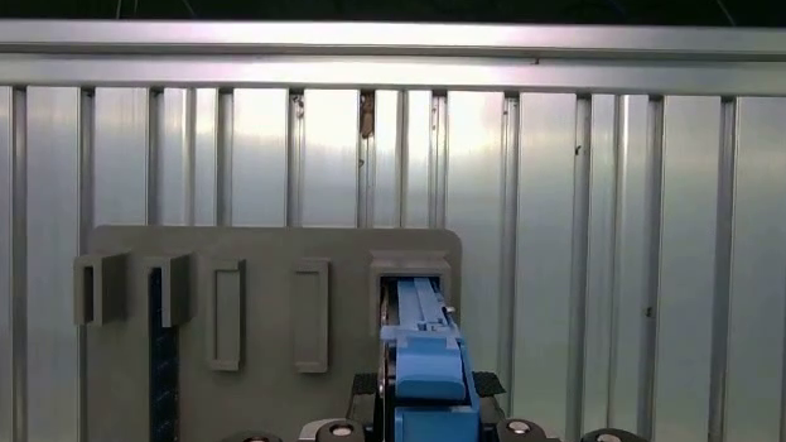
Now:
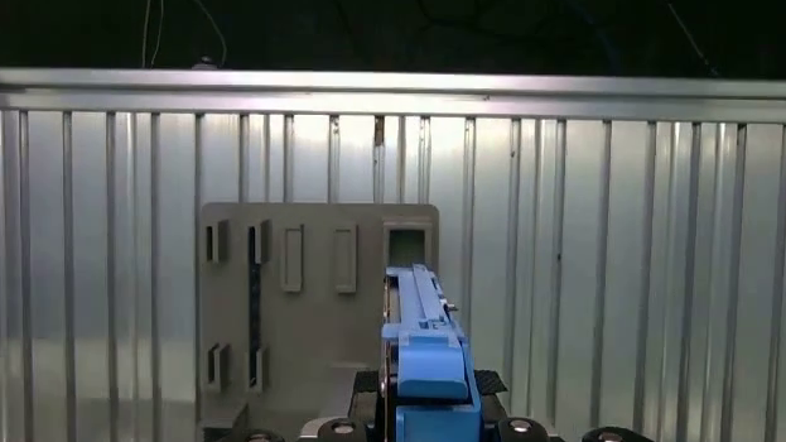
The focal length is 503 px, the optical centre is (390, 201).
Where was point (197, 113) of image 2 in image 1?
[84, 86]
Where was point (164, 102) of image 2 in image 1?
[33, 71]
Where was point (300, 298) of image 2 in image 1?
[239, 381]
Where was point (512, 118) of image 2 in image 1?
[578, 93]
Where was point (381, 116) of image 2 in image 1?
[370, 91]
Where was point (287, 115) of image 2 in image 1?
[223, 90]
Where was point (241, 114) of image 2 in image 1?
[152, 88]
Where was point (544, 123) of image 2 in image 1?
[628, 101]
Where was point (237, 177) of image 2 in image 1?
[146, 188]
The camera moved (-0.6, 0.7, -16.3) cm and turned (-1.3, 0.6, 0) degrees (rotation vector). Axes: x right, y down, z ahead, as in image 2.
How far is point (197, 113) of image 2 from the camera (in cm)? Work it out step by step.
Same point in image 1: (84, 86)
Lens distortion: small
With the camera's turn undone = (84, 86) rotated by (1.3, -0.6, 0) degrees = (75, 73)
Shift in x = 75 - 197 = -122 px
Pixels from centre = 75 - 390 = -315 px
Depth = (focal length * move right - pixels from centre * move ahead) / shift = (503 * (-0.6) - (-315) * (-16.3)) / (-122) = (-301.8 - 5134.5) / (-122) = -5436.3 / (-122) = 44.6 cm
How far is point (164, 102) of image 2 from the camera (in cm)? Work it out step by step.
Same point in image 1: (33, 71)
Lens distortion: small
With the camera's turn undone = (33, 71) rotated by (1.3, -0.6, 0) degrees = (23, 58)
Shift in x = 23 - 164 = -141 px
Pixels from centre = 23 - 390 = -367 px
Depth = (focal length * move right - pixels from centre * move ahead) / shift = (503 * (-0.6) - (-367) * (-16.3)) / (-141) = (-301.8 - 5982.1) / (-141) = -6283.9 / (-141) = 44.6 cm
